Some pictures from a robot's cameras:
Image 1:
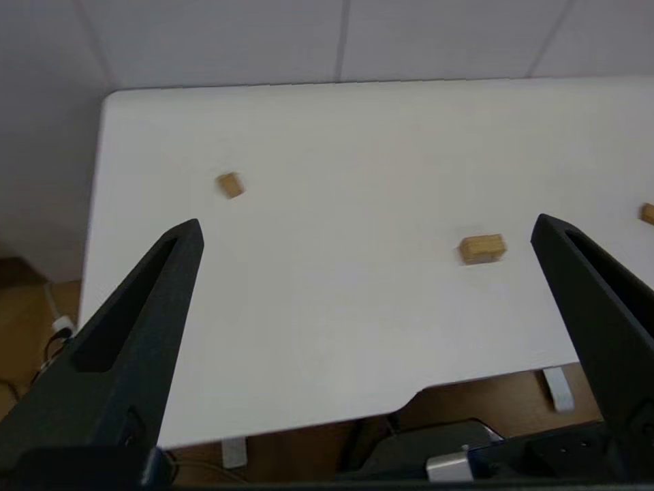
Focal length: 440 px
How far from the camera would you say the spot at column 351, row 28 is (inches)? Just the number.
29
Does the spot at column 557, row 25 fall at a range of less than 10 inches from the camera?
Nope.
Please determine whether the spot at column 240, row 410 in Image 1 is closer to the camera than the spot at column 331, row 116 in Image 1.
Yep.
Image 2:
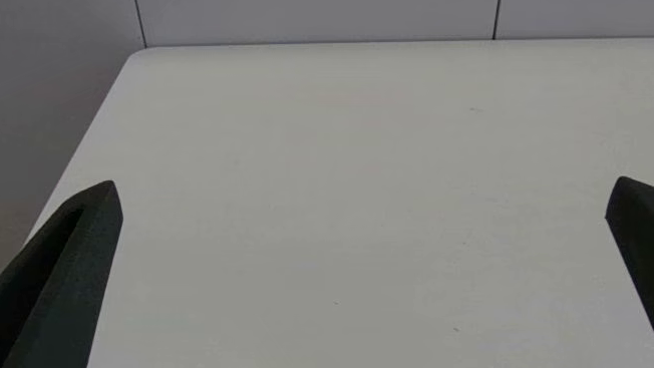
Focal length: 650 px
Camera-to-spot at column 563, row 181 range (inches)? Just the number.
21
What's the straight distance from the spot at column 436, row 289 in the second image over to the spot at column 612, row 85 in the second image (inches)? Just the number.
14
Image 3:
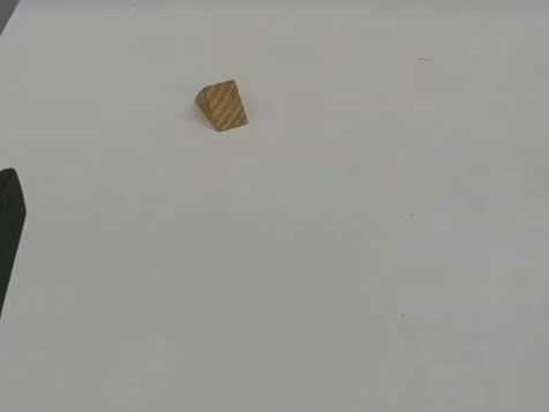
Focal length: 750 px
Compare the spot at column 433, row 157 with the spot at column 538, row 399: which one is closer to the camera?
spot at column 538, row 399
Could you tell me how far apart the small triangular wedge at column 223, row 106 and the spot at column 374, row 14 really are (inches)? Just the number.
8
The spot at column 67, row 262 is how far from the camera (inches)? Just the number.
18
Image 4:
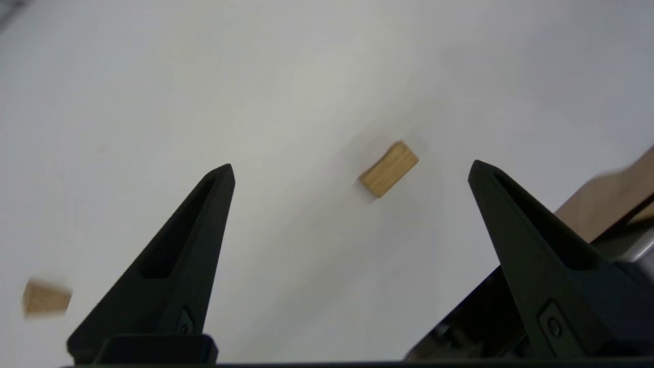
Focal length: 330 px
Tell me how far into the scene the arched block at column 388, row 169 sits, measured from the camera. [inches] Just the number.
13
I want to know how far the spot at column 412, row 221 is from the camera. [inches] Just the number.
15
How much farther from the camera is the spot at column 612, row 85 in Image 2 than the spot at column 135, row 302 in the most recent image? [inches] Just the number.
23
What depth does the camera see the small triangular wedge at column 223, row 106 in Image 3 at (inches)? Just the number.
22
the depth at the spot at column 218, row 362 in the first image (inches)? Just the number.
23
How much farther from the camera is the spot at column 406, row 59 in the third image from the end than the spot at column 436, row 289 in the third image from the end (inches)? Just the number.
11
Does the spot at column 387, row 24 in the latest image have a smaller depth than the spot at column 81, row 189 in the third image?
Yep.
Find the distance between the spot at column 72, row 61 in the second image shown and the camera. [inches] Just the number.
30
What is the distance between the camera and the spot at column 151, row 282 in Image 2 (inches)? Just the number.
18
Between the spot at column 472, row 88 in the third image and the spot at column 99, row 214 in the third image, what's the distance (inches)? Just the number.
12
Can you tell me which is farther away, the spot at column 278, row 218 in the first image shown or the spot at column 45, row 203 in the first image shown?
spot at column 45, row 203 in the first image shown
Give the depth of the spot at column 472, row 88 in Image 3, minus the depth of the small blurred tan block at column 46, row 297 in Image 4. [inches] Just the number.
9
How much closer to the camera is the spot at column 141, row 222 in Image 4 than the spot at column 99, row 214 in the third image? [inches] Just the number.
5
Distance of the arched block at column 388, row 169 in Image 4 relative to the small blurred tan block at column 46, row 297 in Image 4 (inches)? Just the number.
16
